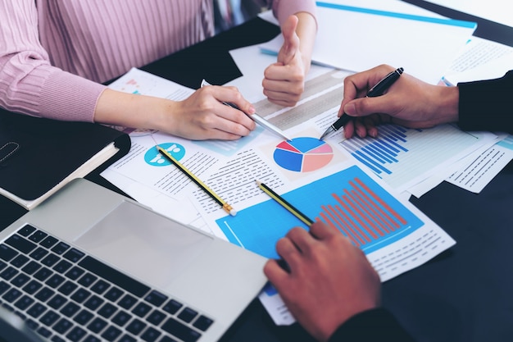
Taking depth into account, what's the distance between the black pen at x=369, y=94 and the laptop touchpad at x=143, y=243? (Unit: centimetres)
31.5 centimetres

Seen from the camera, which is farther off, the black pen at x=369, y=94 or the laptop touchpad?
the black pen

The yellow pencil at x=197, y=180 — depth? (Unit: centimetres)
60.4 centimetres

